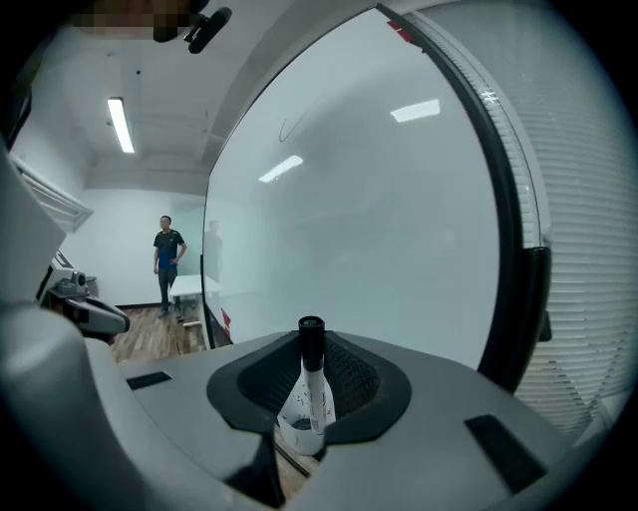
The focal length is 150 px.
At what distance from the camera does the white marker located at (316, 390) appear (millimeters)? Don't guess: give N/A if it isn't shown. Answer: Around 100 mm.
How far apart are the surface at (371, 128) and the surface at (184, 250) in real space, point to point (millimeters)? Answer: Around 3117 mm.
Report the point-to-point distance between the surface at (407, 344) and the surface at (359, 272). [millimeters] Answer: Around 80 mm.
